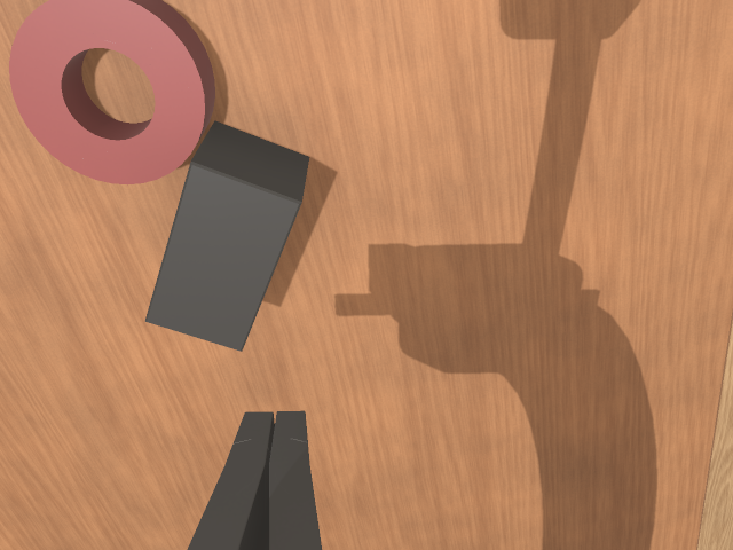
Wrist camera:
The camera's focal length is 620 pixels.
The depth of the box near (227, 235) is 21.7 cm.
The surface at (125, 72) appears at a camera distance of 22.9 cm.
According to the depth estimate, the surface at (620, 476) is 34.9 cm from the camera.
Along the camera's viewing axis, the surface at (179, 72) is 21.0 cm out.
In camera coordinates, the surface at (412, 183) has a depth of 25.4 cm.
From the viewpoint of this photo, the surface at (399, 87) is 23.4 cm away.
